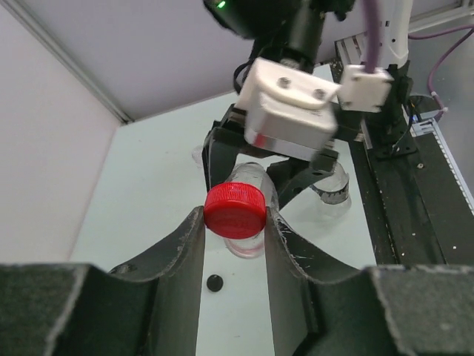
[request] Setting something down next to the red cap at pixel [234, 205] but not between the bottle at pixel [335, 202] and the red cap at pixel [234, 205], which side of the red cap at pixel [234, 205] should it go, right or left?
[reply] left
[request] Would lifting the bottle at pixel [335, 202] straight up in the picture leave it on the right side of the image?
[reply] yes
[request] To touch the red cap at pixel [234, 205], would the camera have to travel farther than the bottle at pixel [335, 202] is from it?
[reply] no
